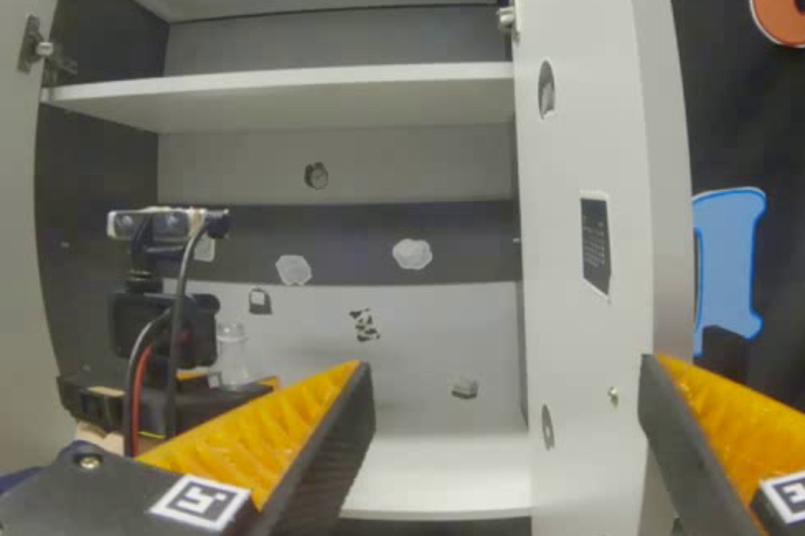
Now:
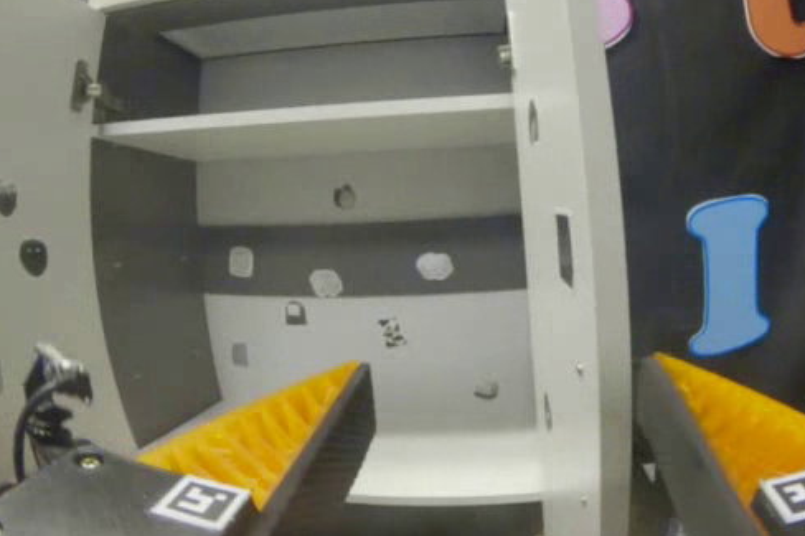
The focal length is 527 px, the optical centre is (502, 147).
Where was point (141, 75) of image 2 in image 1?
[99, 35]
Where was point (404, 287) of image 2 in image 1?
[379, 277]
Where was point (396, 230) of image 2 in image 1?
[371, 213]
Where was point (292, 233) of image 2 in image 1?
[258, 214]
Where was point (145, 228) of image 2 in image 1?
[97, 205]
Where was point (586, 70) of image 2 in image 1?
[647, 23]
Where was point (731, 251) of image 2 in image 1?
[726, 246]
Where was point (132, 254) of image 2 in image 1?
[82, 234]
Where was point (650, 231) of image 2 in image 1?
hidden
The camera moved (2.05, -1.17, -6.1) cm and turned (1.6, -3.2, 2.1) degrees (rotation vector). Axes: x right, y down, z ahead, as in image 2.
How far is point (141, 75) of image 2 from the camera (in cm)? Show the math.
Match in image 1: (99, 35)
Lens distortion: too large to triangulate
Estimated depth ≈ 57.6 cm
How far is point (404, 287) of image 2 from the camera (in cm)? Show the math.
Match in image 1: (379, 277)
Lens distortion: too large to triangulate
Estimated depth ≈ 75.0 cm
